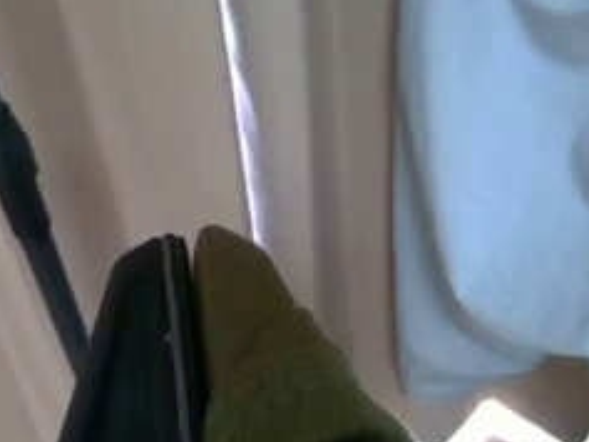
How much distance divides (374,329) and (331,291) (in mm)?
102

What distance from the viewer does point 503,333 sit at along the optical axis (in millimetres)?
690

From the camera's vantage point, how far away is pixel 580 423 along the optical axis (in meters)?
1.21

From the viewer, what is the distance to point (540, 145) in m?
0.66

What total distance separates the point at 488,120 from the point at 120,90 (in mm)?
290

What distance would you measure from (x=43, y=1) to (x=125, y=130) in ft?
0.45

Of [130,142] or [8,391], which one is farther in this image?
[8,391]

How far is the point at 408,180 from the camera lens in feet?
2.51

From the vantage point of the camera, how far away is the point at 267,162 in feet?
2.37

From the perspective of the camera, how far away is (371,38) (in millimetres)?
700

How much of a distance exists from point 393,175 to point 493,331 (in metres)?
0.17

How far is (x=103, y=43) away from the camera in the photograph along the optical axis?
64.8 centimetres

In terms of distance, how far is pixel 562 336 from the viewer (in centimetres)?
64.9

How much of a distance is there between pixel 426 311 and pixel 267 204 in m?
0.22

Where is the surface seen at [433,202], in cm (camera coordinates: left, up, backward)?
(-10.6, 1.3, -70.0)

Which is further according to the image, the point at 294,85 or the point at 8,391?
the point at 8,391

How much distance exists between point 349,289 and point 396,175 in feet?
0.56

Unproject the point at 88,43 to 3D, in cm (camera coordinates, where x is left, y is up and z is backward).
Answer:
(16.8, 14.3, -64.9)

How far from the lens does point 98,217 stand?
30.60 inches

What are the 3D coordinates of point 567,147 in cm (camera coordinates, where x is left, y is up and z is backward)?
(-19.2, 5.1, -65.5)
